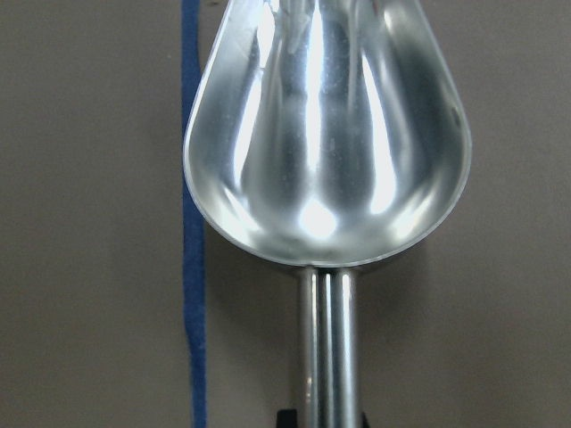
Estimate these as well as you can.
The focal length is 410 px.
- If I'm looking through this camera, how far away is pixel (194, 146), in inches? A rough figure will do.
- It's about 6 inches away.
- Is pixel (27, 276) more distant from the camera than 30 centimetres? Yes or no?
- no
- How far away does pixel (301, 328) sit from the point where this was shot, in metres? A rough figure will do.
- The depth is 0.13 metres.
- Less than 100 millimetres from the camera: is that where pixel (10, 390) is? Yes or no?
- no
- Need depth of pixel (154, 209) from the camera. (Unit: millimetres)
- Depth: 190 millimetres.
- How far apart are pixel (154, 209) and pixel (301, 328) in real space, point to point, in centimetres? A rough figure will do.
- About 9 centimetres, straight-line.
